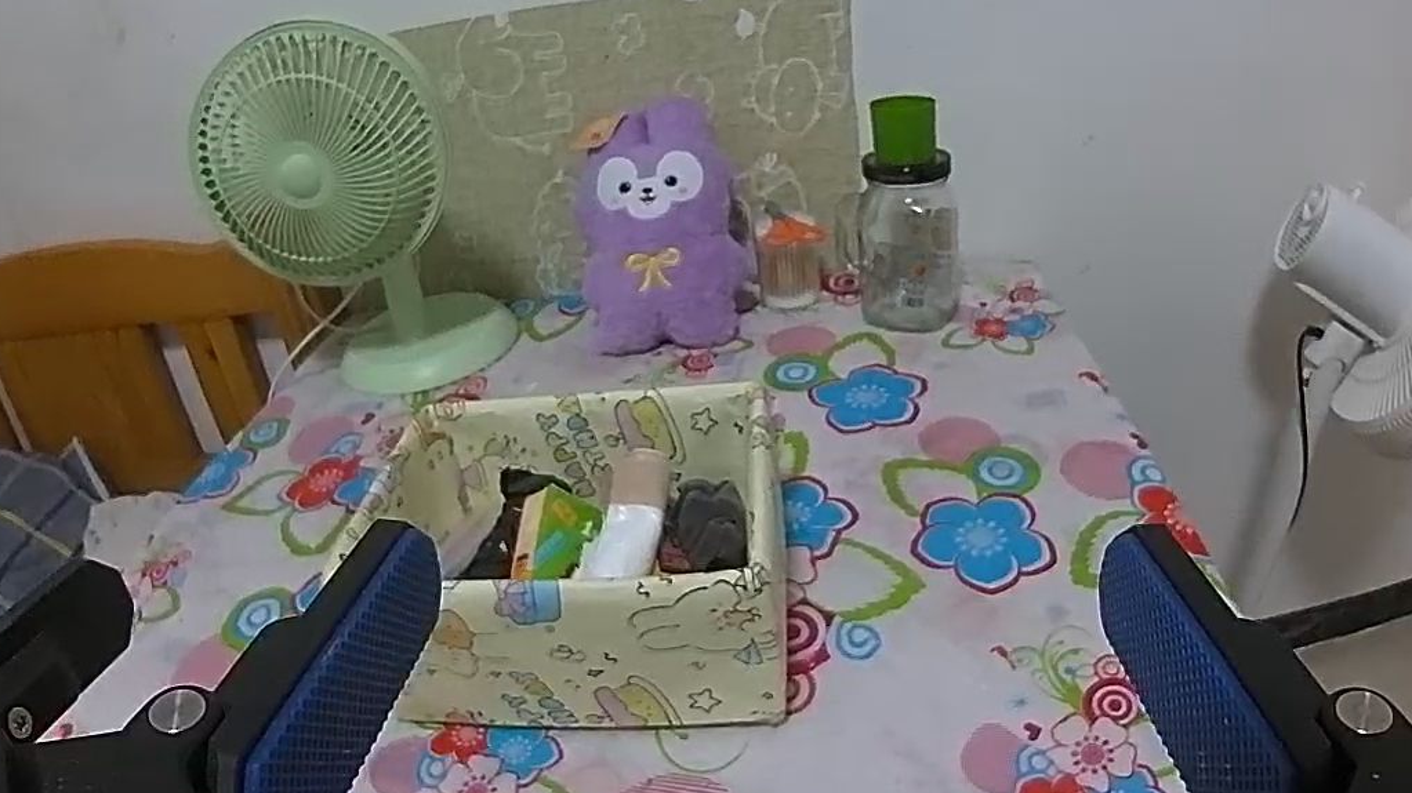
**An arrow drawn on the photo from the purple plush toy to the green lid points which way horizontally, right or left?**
right

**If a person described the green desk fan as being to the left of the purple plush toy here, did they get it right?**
yes

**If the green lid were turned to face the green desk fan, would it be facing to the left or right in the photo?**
left

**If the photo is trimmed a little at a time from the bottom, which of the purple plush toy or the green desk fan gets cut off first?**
the purple plush toy

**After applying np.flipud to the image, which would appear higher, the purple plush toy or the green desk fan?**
the purple plush toy

